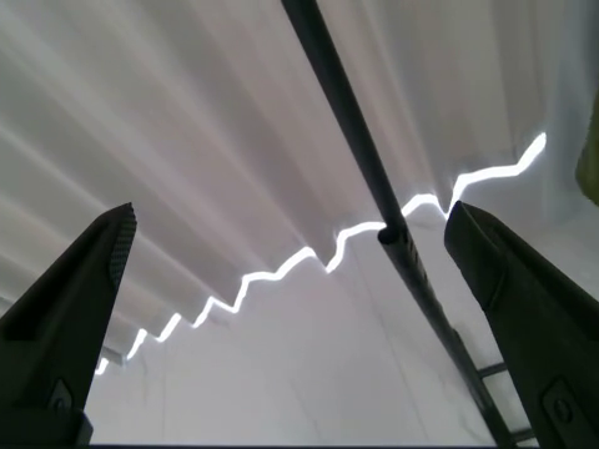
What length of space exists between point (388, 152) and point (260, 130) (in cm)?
36.4

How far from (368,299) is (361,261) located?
0.145 metres

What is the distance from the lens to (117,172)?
3.185 feet

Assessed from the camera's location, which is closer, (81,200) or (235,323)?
(81,200)

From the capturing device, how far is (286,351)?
123.0cm

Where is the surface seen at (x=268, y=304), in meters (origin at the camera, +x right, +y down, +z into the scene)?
(-0.109, 0.276, 1.378)

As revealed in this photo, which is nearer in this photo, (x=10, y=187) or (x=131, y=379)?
(x=10, y=187)

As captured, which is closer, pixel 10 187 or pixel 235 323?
pixel 10 187

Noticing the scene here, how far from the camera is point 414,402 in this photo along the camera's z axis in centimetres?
101.4

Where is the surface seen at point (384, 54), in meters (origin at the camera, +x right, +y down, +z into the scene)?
(0.193, -0.391, 0.950)

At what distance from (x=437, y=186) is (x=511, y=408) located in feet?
2.021

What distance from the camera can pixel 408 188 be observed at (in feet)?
4.152

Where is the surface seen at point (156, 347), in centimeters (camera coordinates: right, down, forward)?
(-54.1, 46.5, 147.3)

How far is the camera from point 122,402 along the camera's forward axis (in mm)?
1374

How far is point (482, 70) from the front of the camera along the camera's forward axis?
3.419 ft

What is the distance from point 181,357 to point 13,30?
3.590 feet

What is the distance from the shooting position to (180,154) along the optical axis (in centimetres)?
100.0

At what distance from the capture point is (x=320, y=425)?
1050mm

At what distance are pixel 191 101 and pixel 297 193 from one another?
1.366 ft

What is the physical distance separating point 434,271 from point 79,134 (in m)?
1.007

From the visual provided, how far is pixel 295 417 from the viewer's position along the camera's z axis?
1.090 m
